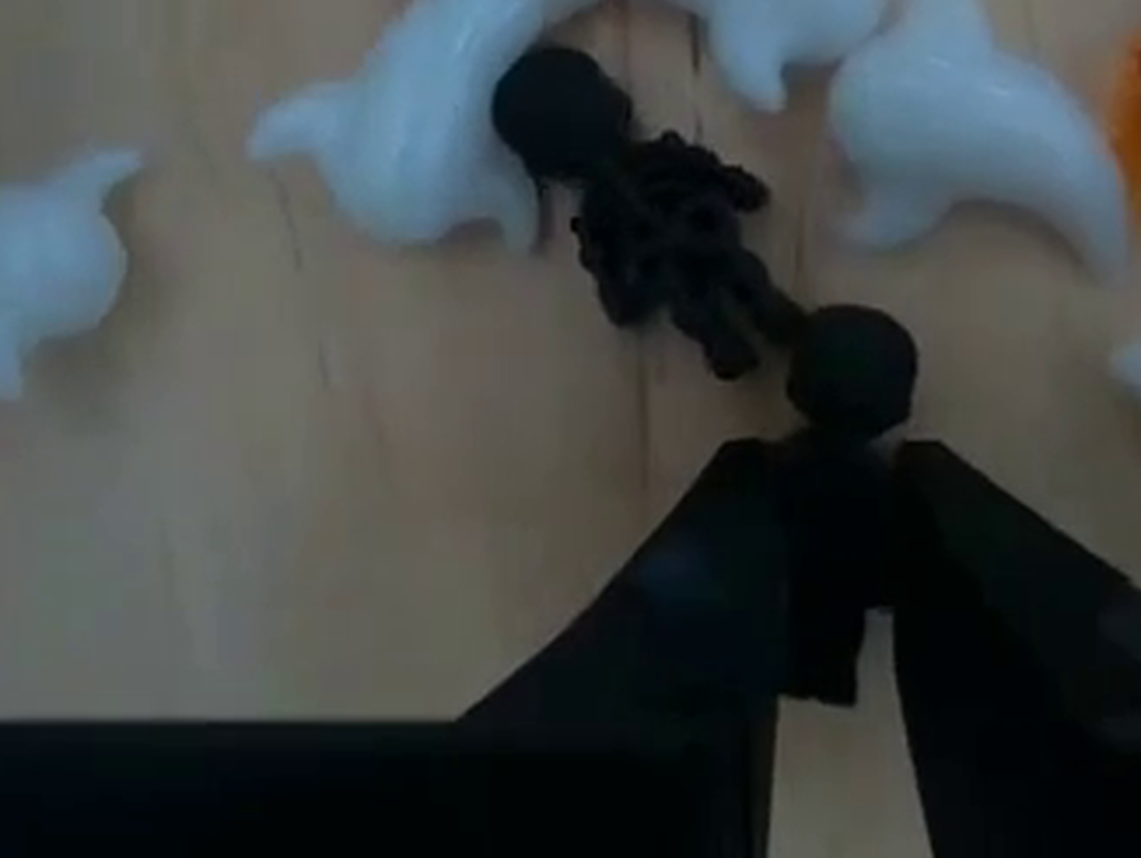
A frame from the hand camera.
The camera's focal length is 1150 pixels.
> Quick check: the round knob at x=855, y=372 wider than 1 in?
no
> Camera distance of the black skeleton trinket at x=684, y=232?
approx. 10.1 cm
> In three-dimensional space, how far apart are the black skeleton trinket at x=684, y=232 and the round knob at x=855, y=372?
approx. 1.9 cm
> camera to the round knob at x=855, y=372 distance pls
approx. 9.9 cm
